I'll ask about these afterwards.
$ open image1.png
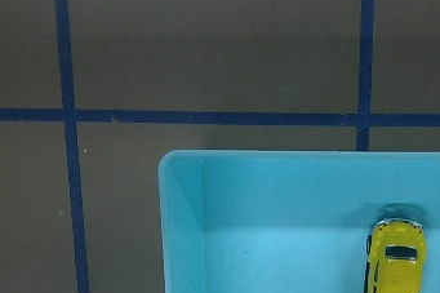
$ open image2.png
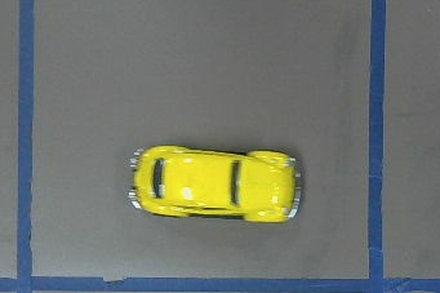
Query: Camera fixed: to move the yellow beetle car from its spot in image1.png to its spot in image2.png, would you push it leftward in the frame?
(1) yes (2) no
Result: (1) yes
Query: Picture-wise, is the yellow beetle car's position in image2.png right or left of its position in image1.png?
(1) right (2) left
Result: (2) left
